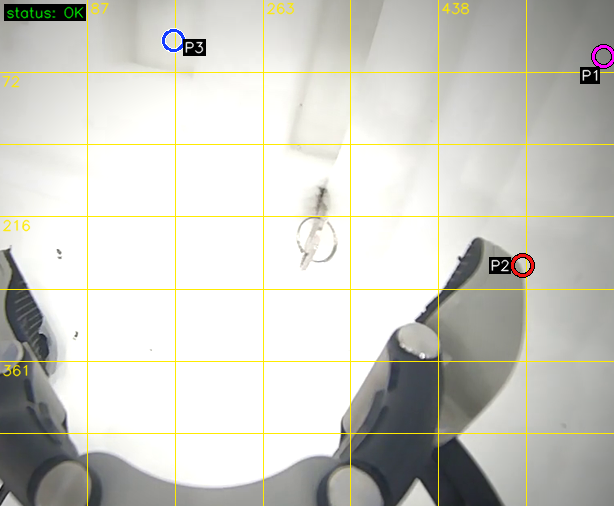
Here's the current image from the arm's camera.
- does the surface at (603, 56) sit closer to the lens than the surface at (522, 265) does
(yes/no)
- yes
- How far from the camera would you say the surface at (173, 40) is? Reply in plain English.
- Estimated at 6.5 in.
